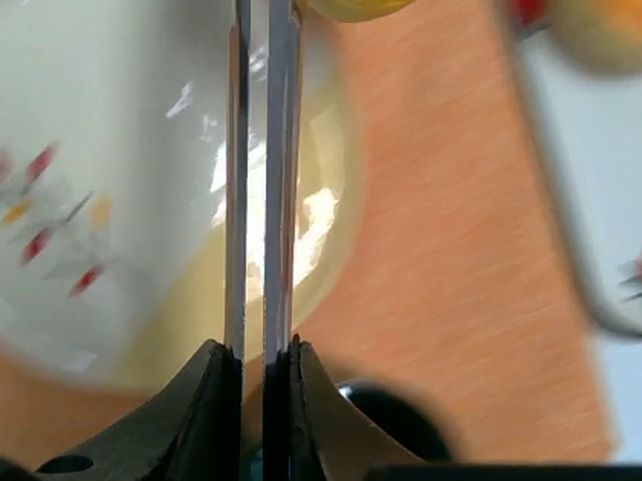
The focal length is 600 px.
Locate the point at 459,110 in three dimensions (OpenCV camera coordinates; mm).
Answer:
(70, -65, 314)

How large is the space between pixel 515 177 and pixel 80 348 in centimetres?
23.3

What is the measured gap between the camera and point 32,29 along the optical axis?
273mm

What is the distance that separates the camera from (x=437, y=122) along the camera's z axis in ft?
1.027

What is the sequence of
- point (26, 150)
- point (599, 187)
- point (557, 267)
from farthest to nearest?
1. point (599, 187)
2. point (557, 267)
3. point (26, 150)

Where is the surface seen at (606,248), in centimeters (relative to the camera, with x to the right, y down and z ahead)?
(16.0, 0.5, 34.6)

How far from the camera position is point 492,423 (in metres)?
0.312

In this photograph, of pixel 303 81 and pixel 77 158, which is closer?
pixel 77 158

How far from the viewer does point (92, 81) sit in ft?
0.914

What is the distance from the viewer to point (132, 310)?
27.9cm

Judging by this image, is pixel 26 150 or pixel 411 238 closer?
pixel 26 150

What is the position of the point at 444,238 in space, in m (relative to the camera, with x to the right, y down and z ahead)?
(0.063, 0.000, 0.313)

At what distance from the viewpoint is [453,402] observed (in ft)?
1.021

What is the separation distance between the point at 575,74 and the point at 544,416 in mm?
186

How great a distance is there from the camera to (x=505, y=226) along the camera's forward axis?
0.316 meters

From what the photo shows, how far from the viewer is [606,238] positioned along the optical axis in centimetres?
34.6

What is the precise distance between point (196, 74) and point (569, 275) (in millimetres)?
216

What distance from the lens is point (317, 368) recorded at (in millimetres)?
121

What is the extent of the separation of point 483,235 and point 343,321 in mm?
85

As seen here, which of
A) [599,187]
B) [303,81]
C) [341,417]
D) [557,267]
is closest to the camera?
[341,417]

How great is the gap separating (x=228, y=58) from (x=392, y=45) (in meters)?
0.083

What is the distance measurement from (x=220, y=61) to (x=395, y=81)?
0.287 feet
